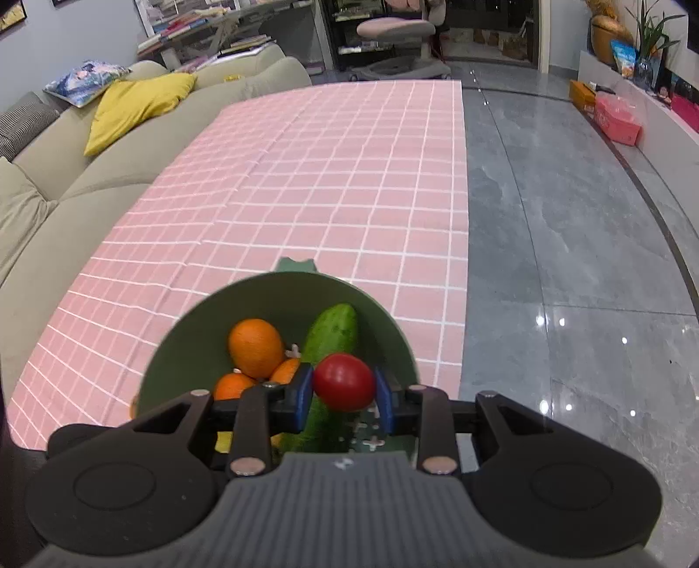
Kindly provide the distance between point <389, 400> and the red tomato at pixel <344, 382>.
Somewhere around 1.2 in.
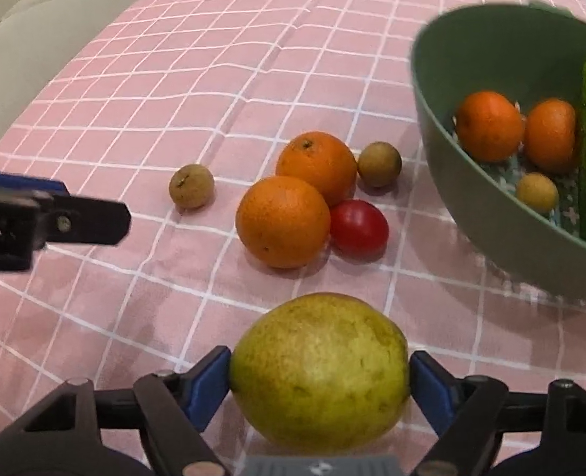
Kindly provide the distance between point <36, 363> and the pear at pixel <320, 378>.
Somewhere around 7.9 in.
